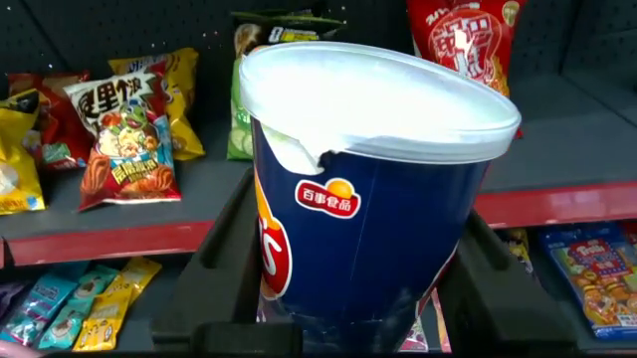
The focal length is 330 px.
1. Need depth of the spot at (570, 212) from the camera. A rough figure will do.
~0.35 meters
2. Need depth of the spot at (154, 27) from the camera. A rough figure will do.
~0.57 meters
3. Need depth of the spot at (536, 242) from the camera. A rough figure will do.
~0.75 meters
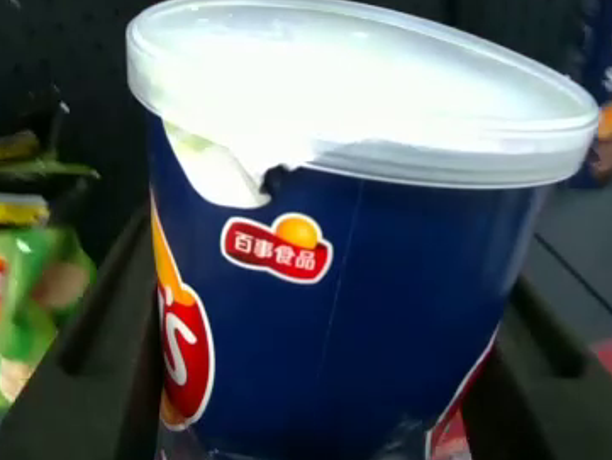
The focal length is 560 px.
4. Need depth of the spot at (41, 316) from the camera. A rough figure will do.
~0.40 meters
5. Need depth of the spot at (17, 2) from the camera. A rough figure will do.
~0.44 meters
6. Need depth of the spot at (573, 269) from the camera. A rough figure will do.
~0.48 meters
